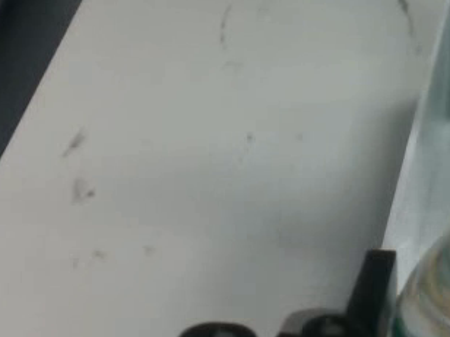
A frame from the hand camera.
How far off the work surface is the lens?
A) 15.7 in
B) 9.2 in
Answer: A
